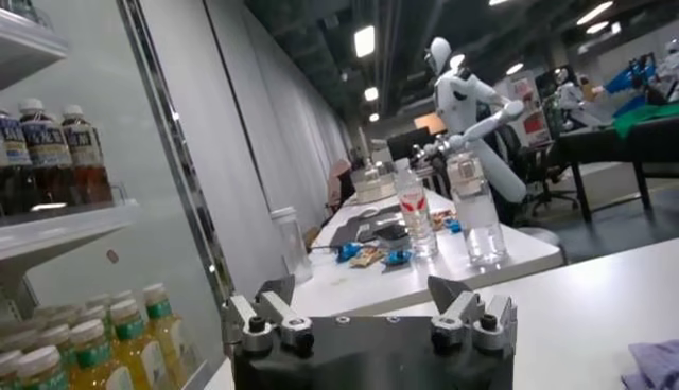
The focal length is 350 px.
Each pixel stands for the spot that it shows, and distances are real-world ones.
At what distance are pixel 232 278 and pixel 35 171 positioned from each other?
170.4cm

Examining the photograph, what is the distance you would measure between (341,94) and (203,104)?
5.149m

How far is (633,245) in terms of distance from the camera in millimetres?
2264

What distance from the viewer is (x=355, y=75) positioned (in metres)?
7.092

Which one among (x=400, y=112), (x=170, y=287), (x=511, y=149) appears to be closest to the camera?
(x=170, y=287)

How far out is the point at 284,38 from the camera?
213.77 inches

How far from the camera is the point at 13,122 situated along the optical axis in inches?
19.69

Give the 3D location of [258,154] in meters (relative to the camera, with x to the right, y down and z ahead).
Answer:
(-0.743, -0.423, 3.194)

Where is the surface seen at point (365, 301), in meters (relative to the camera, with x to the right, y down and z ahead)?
(0.047, 0.186, 0.644)

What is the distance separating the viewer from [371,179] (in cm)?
215.7

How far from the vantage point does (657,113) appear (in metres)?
2.140

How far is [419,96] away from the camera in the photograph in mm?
6893

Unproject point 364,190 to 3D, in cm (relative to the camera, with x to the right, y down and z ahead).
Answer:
(15.5, -6.5, 220.2)

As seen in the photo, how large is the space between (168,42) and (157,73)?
1.809 meters

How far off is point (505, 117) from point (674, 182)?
8.183 feet

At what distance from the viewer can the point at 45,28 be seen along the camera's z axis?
64.1cm

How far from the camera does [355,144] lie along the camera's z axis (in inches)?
290.96

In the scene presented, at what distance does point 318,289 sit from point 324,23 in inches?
214.22

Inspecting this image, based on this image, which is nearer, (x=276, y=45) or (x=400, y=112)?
(x=276, y=45)

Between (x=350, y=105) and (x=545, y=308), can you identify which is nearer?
(x=545, y=308)

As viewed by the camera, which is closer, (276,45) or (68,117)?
(68,117)

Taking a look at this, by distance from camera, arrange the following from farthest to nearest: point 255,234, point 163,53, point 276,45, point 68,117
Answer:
1. point 276,45
2. point 255,234
3. point 163,53
4. point 68,117

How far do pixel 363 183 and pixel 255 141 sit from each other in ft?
4.709
